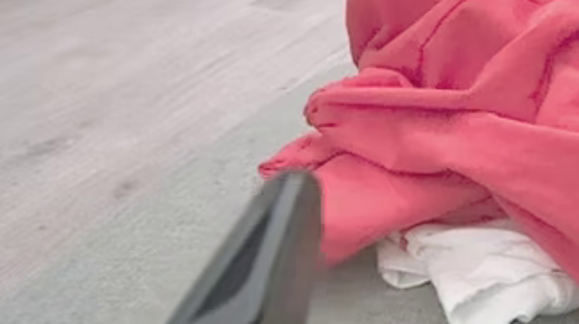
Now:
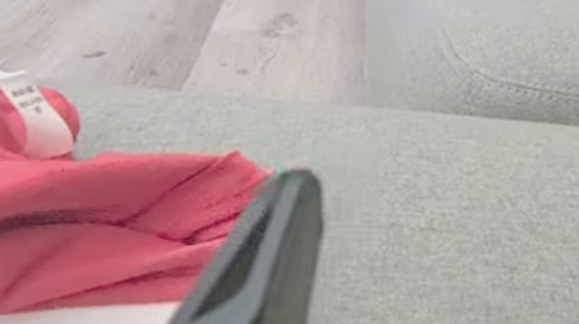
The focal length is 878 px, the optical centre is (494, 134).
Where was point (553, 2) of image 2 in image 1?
out of view
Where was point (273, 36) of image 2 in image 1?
out of view
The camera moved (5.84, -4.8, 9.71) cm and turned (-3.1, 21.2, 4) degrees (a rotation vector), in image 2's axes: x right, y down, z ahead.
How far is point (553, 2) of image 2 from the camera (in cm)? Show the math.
Same point in image 1: out of view, so can't triangulate
Depth by eye ≈ 74.0 cm
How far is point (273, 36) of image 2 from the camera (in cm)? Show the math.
Same point in image 1: out of view, so can't triangulate
Depth by eye ≈ 153.3 cm
